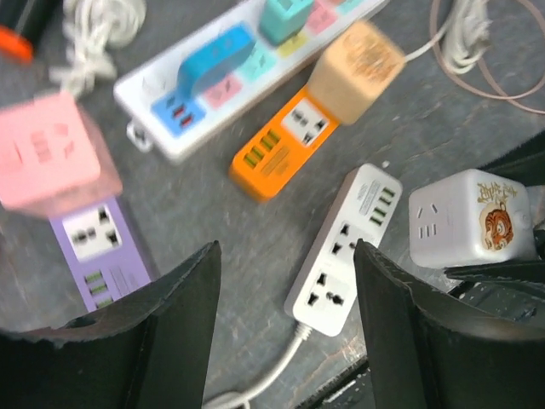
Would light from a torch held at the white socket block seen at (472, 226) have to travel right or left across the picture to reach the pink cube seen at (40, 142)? left
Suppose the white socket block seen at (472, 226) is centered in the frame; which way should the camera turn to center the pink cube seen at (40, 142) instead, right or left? left
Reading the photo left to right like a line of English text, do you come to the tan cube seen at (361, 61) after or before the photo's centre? after
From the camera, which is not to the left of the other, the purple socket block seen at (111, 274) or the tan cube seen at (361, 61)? the tan cube
